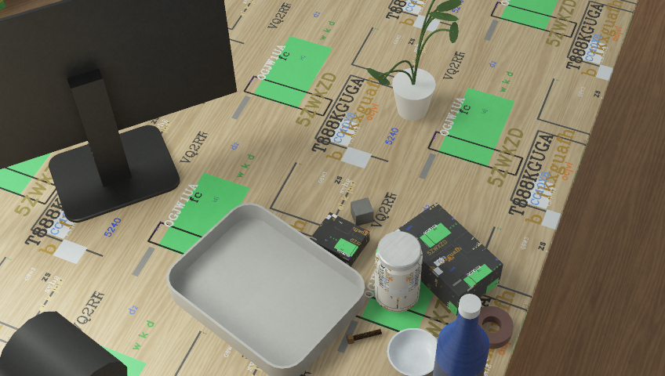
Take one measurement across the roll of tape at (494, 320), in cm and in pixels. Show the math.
Physical span ≈ 7.1 cm
Opposite edges: (488, 306), (505, 344)
Apparent span = √((505 − 488)² + (344 − 306)²) = 42 px
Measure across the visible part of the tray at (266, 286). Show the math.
Physical span ≈ 23.7 cm
Opposite edges: (224, 341), (305, 236)
Apparent span = √((305 − 224)² + (341 − 236)²) = 133 px
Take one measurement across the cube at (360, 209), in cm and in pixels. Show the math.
Physical span ≈ 4.5 cm
Opposite edges: (358, 199), (365, 223)
Apparent span = √((365 − 358)² + (223 − 199)²) = 25 px
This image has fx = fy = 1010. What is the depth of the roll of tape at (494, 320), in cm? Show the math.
Depth = focal length × physical span ÷ apparent span = 1010 × 7.1 ÷ 42 = 170.7 cm
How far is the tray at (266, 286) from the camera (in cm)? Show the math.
Depth = focal length × physical span ÷ apparent span = 1010 × 23.7 ÷ 133 = 180.0 cm
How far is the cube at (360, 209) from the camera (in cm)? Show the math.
Depth = focal length × physical span ÷ apparent span = 1010 × 4.5 ÷ 25 = 181.8 cm
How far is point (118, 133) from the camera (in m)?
1.79
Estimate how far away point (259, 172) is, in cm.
191.2
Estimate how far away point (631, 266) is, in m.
2.62
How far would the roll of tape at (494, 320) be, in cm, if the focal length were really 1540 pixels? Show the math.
Depth = focal length × physical span ÷ apparent span = 1540 × 7.1 ÷ 42 = 260.3 cm
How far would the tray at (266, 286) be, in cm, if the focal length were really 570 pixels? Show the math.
Depth = focal length × physical span ÷ apparent span = 570 × 23.7 ÷ 133 = 101.6 cm
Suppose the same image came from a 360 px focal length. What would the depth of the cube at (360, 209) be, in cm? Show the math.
Depth = focal length × physical span ÷ apparent span = 360 × 4.5 ÷ 25 = 64.8 cm
